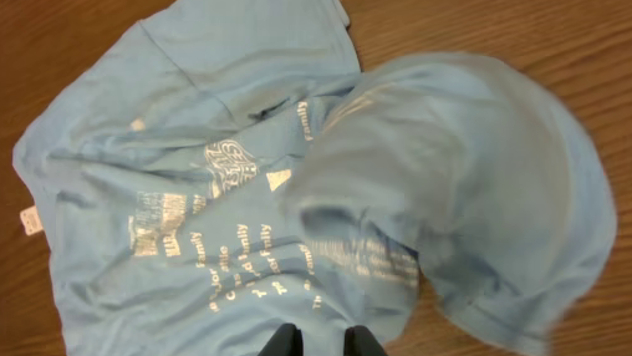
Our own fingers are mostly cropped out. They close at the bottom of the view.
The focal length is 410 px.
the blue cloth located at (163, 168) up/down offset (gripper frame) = 6cm down
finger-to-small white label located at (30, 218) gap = 45cm
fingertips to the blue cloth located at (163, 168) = 33cm
